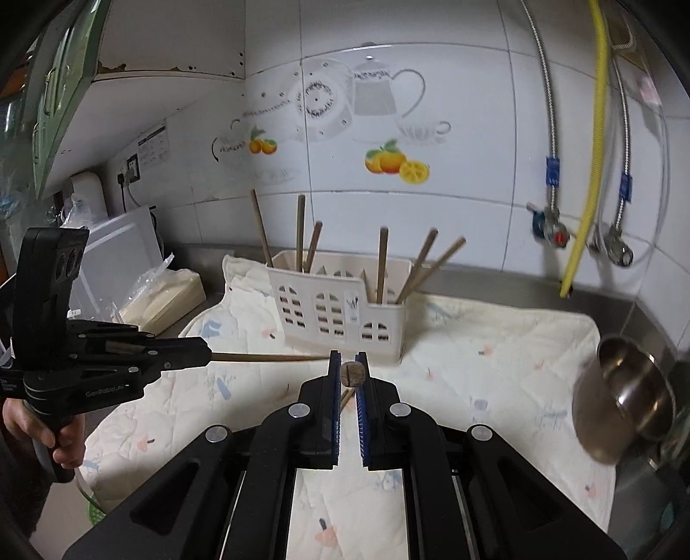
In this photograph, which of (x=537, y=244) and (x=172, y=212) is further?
(x=172, y=212)

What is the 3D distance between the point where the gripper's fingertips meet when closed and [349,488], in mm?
191

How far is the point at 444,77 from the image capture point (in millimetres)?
267

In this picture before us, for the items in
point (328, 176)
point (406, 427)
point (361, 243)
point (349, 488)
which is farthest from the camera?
point (361, 243)

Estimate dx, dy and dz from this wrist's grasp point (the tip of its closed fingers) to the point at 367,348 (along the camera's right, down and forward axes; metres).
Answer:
(0.032, 0.042, 0.241)

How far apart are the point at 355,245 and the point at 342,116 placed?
0.224m

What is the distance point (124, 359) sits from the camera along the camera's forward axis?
0.123 metres

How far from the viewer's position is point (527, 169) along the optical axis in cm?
28.9

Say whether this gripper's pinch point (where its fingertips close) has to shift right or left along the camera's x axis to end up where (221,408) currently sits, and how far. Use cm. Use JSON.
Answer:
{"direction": "left", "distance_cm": 17.0}

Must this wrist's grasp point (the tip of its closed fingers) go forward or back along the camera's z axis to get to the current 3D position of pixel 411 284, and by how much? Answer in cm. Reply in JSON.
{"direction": "forward", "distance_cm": 15.5}

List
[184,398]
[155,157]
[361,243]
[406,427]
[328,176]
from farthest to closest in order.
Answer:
[155,157], [361,243], [328,176], [184,398], [406,427]

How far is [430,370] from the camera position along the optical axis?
1.186 feet

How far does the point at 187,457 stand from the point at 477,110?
17.50 inches

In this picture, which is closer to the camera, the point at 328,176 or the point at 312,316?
the point at 312,316

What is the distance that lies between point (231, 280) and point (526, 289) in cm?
57.5

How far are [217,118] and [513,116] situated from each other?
53.9 centimetres

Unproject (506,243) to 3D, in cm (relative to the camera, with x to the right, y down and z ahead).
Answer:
(25.6, -7.8, 35.7)

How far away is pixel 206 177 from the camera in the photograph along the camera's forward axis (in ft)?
1.642

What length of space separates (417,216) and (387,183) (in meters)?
0.071

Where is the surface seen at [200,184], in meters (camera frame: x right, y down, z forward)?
(-0.333, -0.253, 0.515)

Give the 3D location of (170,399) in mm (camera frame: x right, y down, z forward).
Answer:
(-263, 161, 318)

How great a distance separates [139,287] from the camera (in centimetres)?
45.9

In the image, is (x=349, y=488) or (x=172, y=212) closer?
(x=349, y=488)

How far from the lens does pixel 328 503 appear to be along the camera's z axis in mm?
206

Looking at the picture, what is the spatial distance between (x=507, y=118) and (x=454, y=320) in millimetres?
332

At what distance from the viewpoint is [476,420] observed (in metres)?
0.275

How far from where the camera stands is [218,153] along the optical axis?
0.459 metres
